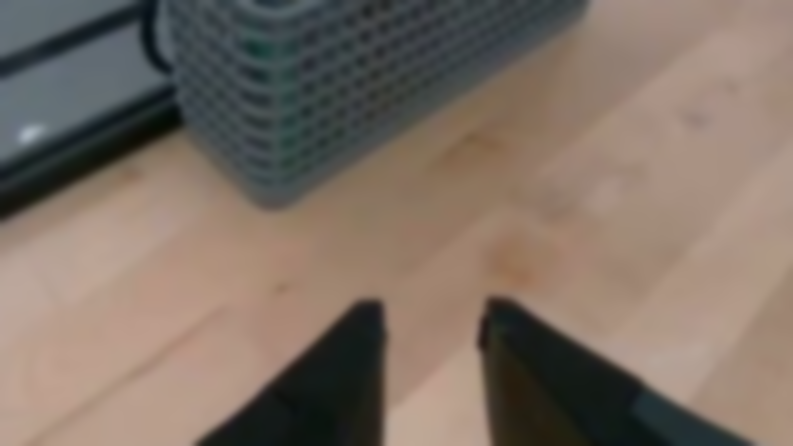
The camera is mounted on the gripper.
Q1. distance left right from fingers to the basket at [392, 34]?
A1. Left 3 mm

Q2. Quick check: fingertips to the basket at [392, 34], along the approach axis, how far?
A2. 244 mm

